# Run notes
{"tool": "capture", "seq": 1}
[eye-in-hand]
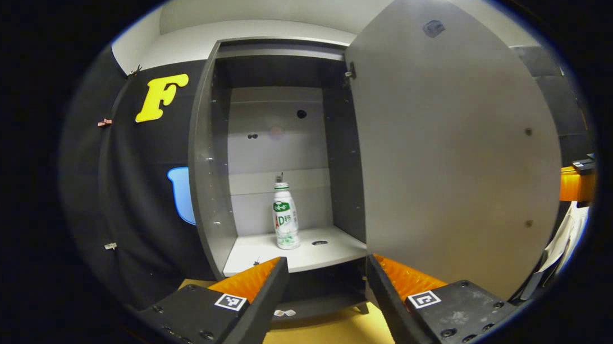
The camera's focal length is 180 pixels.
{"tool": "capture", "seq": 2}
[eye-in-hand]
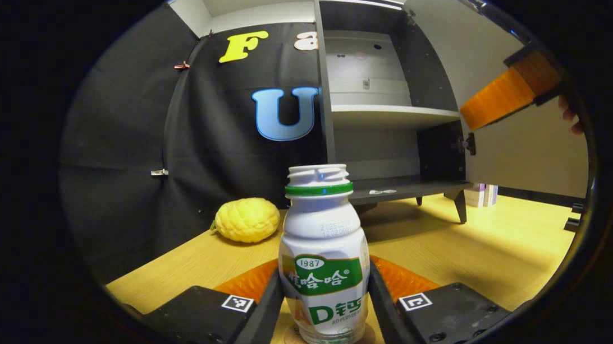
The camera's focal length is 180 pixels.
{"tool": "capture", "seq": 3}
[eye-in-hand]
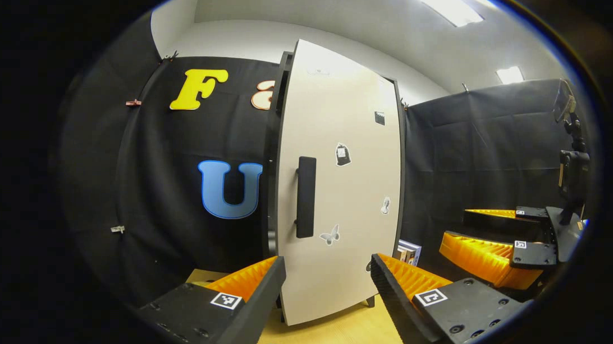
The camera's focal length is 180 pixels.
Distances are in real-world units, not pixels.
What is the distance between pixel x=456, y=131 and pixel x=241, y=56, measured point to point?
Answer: ~1558 mm
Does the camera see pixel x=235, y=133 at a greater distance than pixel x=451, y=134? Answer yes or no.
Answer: no
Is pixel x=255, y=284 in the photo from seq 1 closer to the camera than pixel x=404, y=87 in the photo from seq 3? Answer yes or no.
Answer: yes
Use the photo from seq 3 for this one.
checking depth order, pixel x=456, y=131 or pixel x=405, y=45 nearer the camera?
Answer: pixel x=456, y=131
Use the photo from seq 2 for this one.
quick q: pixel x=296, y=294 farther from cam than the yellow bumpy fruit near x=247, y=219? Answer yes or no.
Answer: no
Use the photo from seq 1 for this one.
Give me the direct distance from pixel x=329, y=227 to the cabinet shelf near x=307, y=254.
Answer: ~224 mm
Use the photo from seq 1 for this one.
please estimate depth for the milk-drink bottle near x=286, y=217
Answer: ~463 mm
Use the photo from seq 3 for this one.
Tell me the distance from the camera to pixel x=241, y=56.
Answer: ~851 mm
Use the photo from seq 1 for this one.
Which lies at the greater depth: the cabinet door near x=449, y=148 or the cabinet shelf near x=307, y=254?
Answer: the cabinet shelf
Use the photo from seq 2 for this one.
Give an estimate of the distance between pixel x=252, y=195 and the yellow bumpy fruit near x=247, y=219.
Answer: ~408 mm
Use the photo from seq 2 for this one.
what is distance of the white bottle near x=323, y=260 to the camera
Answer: ~84 mm
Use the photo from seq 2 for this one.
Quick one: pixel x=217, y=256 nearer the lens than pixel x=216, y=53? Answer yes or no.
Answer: yes
